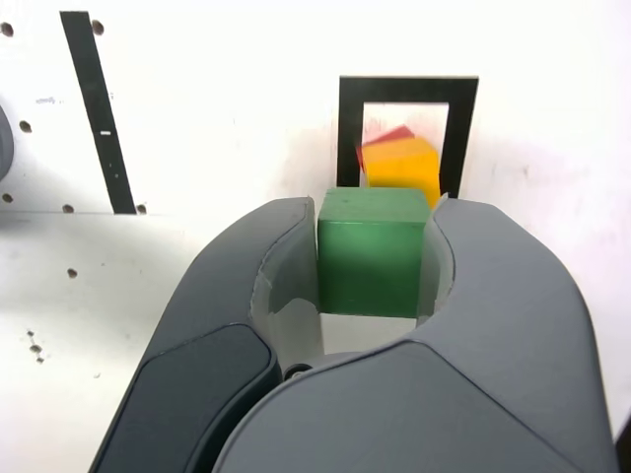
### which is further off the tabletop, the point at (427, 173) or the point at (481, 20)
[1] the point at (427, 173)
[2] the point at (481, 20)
[1] the point at (427, 173)

